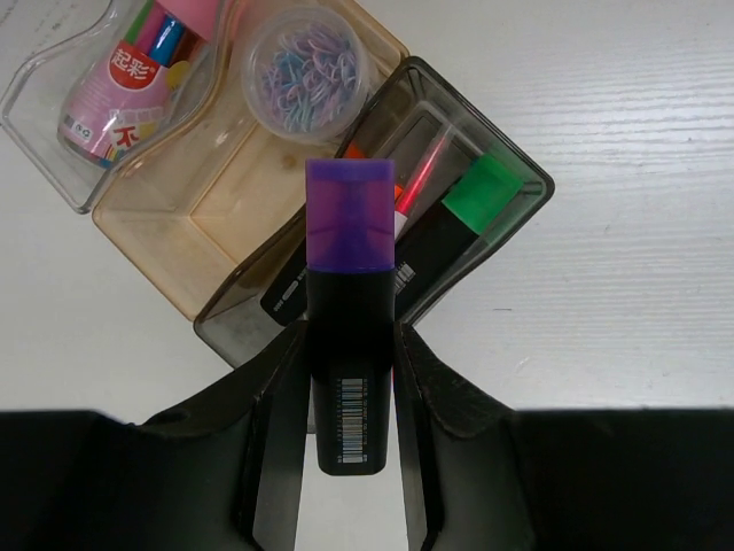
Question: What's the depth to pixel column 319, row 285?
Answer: 12.8 cm

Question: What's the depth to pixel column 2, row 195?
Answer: 31.8 cm

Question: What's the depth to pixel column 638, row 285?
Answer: 23.0 cm

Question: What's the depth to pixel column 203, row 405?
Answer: 7.9 cm

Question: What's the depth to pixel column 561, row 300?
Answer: 24.0 cm

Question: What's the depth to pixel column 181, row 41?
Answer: 23.5 cm

